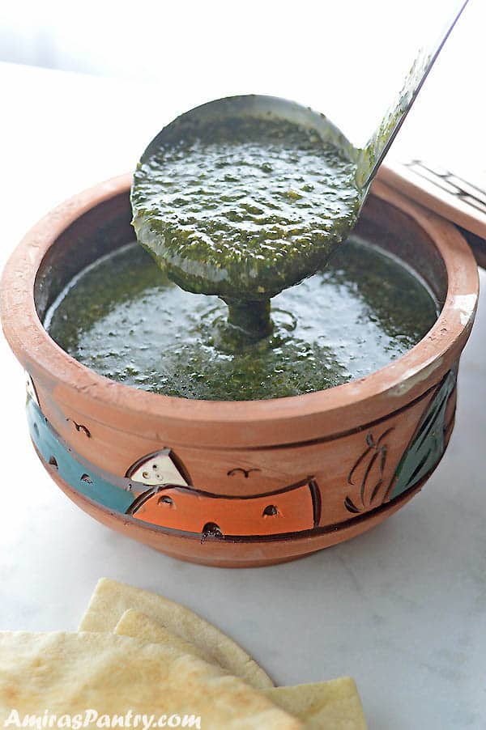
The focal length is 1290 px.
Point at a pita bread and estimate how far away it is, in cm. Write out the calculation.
Pixel: (175, 623)
Opposite edges: (94, 592), (272, 683)
Size in the image = √((272 - 94)² + (683 - 592)²) = 200 px
Physical size ≈ 7.8 cm
Depth = focal length · physical size / size in the image = 1290 · 7.8 / 200 = 50.3 cm
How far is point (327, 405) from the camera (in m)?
0.453
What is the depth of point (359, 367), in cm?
52.8
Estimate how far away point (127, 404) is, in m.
0.453
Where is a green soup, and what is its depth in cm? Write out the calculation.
Pixel: (193, 327)
Opposite edges: (48, 330), (433, 320)
Size in the image = √((433 - 48)² + (330 - 320)²) = 385 px
Physical size ≈ 16.4 cm
Depth = focal length · physical size / size in the image = 1290 · 16.4 / 385 = 55.0 cm
